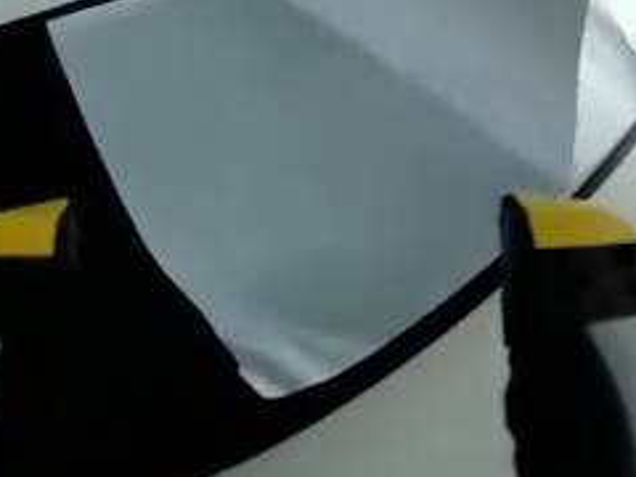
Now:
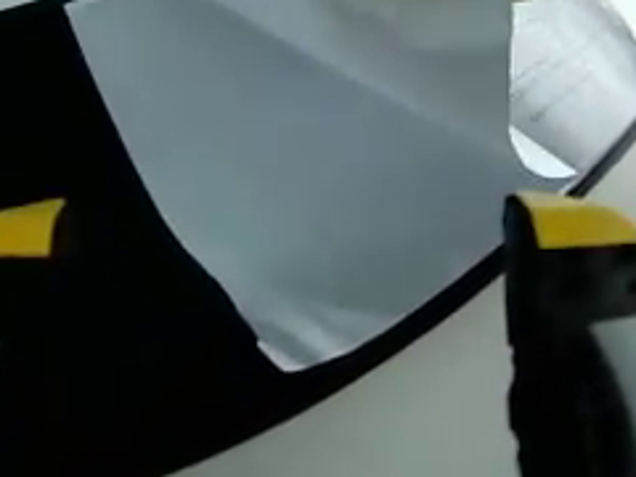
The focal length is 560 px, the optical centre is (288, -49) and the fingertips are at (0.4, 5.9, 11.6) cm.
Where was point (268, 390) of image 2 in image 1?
[250, 418]
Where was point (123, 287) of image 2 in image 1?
[104, 312]
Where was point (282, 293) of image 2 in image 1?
[263, 316]
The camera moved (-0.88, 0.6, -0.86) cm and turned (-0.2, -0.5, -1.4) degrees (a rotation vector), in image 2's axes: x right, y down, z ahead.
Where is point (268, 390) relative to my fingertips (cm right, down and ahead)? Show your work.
Match in image 1: (250, 418)
Lens distortion: too large to triangulate
Depth ≈ 17.2 cm
Right of the camera ≈ -0.8 cm
Down from the camera ≈ 17.5 cm
From the fingertips = (right, down, depth) - fingertips = (-0.8, 17.5, 17.2) - (0.4, 5.9, 11.6) = (-1.2, 11.6, 5.6) cm
Between the fingers? no
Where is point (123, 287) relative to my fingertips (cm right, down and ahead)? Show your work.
Match in image 1: (104, 312)
Lens distortion: too large to triangulate
Depth ≈ 20.8 cm
Right of the camera ≈ -7.3 cm
Down from the camera ≈ 14.9 cm
From the fingertips = (right, down, depth) - fingertips = (-7.3, 14.9, 20.8) - (0.4, 5.9, 11.6) = (-7.7, 9.0, 9.2) cm
Between the fingers? no
